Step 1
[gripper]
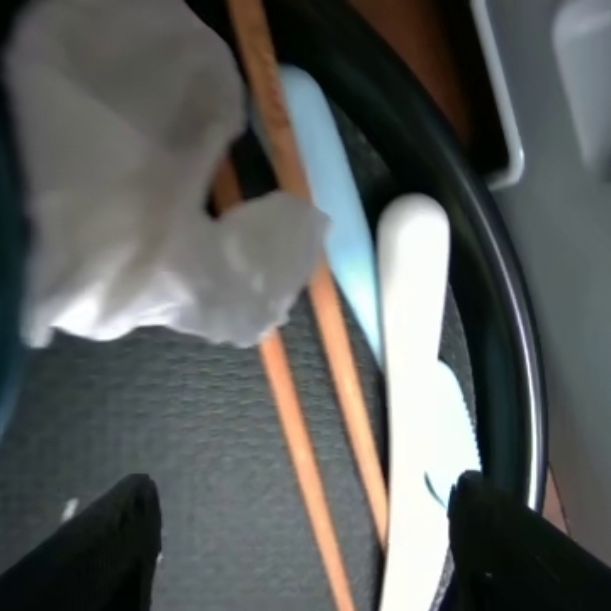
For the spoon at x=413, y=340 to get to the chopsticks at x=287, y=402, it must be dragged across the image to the left.
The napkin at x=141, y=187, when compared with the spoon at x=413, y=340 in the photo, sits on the left.
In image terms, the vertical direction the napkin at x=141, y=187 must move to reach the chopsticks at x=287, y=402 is down.
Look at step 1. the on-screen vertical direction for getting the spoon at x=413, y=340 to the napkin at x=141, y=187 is up
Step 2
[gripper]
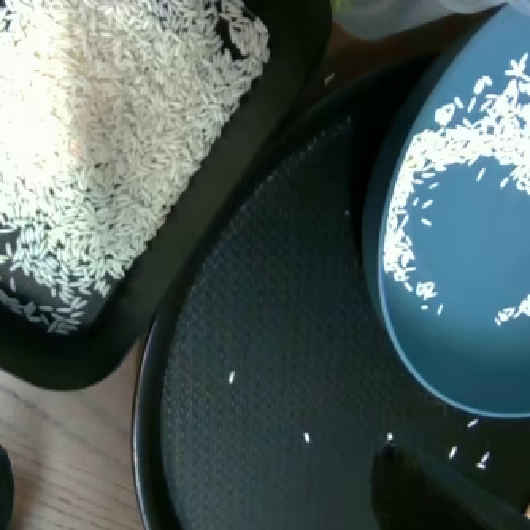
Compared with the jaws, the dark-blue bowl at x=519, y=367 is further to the right in the image.
